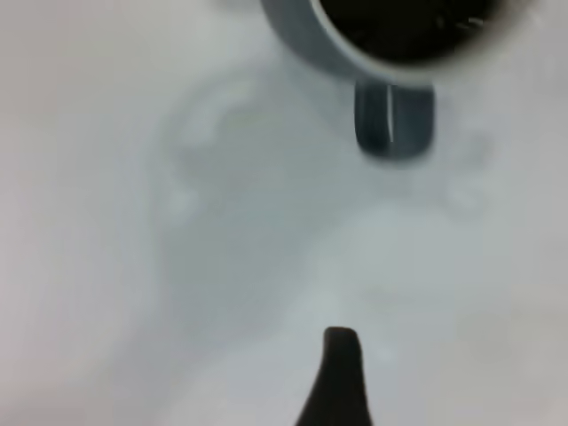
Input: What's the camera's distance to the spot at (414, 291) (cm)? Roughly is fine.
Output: approximately 31 cm
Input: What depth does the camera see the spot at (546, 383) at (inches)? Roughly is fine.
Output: approximately 14 in
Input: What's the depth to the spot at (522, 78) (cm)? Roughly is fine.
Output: approximately 27 cm
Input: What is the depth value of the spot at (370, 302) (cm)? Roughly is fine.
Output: approximately 31 cm
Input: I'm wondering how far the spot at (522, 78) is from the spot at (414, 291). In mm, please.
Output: approximately 128 mm
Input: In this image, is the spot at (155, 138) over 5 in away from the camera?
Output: yes
